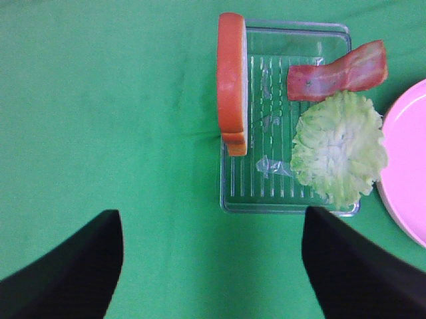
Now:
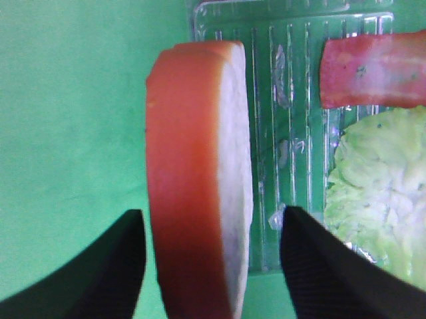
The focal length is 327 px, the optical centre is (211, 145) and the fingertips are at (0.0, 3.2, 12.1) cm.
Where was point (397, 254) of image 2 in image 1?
[335, 186]
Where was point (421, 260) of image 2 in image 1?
[347, 181]
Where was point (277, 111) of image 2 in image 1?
[263, 100]
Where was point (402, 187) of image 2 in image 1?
[334, 141]
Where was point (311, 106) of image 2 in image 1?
[282, 100]
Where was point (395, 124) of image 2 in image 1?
[327, 106]
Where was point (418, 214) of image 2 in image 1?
[343, 153]
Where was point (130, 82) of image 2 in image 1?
[183, 76]
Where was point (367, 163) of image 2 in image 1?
[314, 132]
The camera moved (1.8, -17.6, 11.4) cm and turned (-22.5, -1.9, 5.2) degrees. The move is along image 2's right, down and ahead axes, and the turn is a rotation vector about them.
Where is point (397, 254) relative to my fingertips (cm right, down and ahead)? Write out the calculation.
Match in image 1: (335, 186)
Lens distortion: small
Corrected for the turn = (335, 186) rotated by (22.5, 1.9, -5.2) degrees = (350, 42)
Parallax in y = 42 - 254 = -212 px
Pixels from centre = 42 - 145 = -103 px
Depth = (focal length × move down - pixels from centre × move ahead) / parallax = (327 × (-17.6) - (-103) × 11.4) / (-212) = (-5755.2 - (-1174.2)) / (-212) = -4581 / (-212) = 21.6 cm
Right of the camera ≈ 12.0 cm
Down from the camera ≈ 7.2 cm
Offset = (right, down, depth) - fingertips = (12.0, 7.2, 21.6) - (0.0, 3.2, 12.1) = (12.0, 4.0, 9.5) cm
Is that point where the fingertips would close? no
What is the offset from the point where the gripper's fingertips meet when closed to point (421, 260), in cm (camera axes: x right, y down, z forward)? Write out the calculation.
Match in image 1: (347, 181)
Lens distortion: small
Corrected for the turn = (347, 181) rotated by (22.5, 1.9, -5.2) degrees = (363, 35)
Parallax in y = 35 - 260 = -225 px
Pixels from centre = 35 - 145 = -110 px
Depth = (focal length × move down - pixels from centre × move ahead) / parallax = (327 × (-17.6) - (-110) × 11.4) / (-225) = (-5755.2 - (-1254)) / (-225) = -4501.2 / (-225) = 20.0 cm
Right of the camera = (x - centre x) × depth / focal length = (421 - 211) × 20.0 / 327 = 12.8 cm
Down from the camera = (y - centre y) × depth / focal length = (260 - 145) × 20.0 / 327 = 7.0 cm
Offset = (right, down, depth) - fingertips = (12.8, 7.0, 20.0) - (0.0, 3.2, 12.1) = (12.8, 3.8, 7.9) cm
Is that point where the fingertips would close? no
